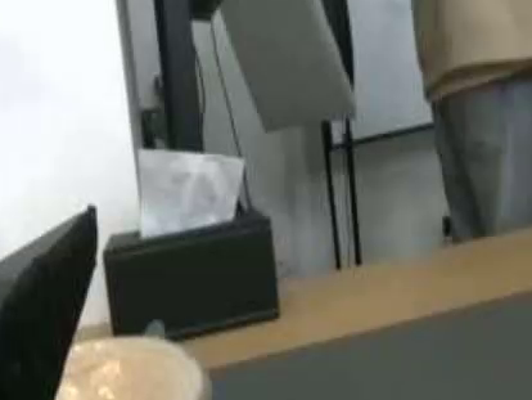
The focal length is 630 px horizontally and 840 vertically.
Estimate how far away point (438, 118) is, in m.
1.477
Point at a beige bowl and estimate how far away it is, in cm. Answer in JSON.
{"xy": [135, 392], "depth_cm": 46.5}
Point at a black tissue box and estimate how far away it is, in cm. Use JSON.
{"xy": [204, 281], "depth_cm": 73.9}
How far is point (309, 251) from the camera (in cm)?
321.4
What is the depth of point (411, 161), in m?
3.172
